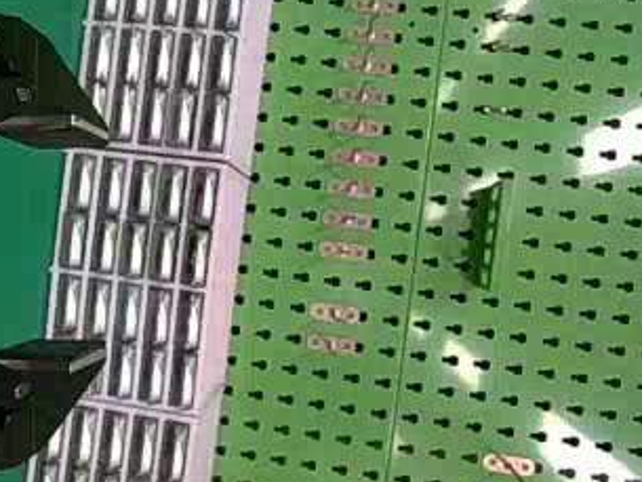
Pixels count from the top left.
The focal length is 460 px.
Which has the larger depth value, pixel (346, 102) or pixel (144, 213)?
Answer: Pixel (346, 102).
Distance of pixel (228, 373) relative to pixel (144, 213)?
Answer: About 0.305 metres.
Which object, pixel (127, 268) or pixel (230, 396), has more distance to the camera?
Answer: Pixel (230, 396).
